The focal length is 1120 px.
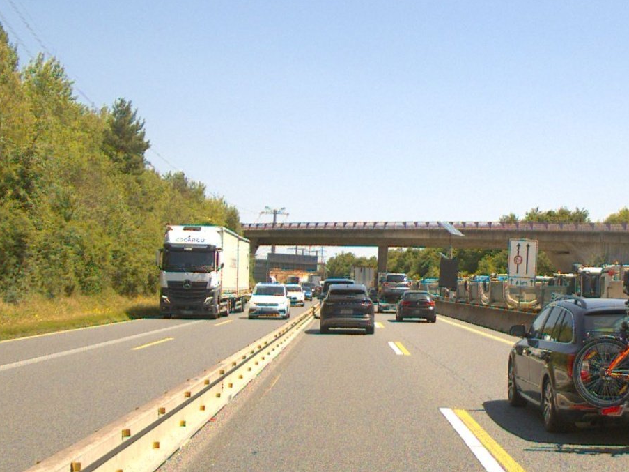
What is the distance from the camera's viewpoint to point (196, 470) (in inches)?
368

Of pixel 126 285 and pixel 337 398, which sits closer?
pixel 337 398

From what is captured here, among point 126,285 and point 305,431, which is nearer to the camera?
point 305,431

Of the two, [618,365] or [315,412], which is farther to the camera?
[315,412]

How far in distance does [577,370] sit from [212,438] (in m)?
3.73

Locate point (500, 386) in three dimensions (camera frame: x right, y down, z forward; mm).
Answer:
(2998, 2305, 17911)

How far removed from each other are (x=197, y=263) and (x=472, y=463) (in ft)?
142

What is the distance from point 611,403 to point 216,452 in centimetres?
376

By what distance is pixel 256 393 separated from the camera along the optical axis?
1618 cm

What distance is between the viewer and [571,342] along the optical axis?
466 inches

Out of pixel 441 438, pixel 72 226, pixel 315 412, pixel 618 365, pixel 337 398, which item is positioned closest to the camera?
pixel 618 365

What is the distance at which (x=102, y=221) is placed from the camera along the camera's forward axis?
64.2m

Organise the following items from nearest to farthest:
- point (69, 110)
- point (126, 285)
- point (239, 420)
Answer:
1. point (239, 420)
2. point (126, 285)
3. point (69, 110)

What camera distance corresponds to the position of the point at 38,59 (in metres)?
75.7

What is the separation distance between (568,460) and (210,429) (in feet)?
12.9

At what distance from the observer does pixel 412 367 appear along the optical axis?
21731mm

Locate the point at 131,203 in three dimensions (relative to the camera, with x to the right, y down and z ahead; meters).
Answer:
(-12.35, -2.04, 77.07)

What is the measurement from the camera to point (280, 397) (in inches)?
617

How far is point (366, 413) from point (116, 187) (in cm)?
5837

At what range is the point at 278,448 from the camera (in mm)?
10664

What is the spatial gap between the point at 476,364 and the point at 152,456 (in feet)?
47.6

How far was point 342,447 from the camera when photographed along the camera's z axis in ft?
35.3

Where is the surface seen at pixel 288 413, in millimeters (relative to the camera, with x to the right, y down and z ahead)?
(-310, 2049, 13605)
